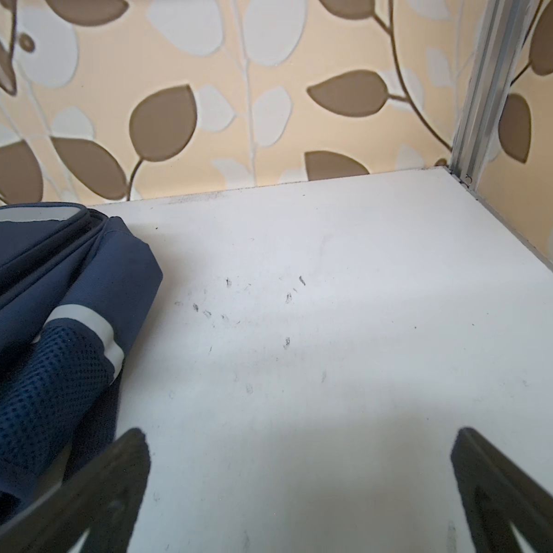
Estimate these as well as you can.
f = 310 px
Is the backpack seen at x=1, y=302 still farther away than 4 cm along the line the tool tip is pointing? Return a boolean.
true
In which direction and by how much should the end effector translate sideways to align with the backpack? Answer in a sentence.
Laterally, the backpack lies away from the gripper tips by 18.0 cm to the left.
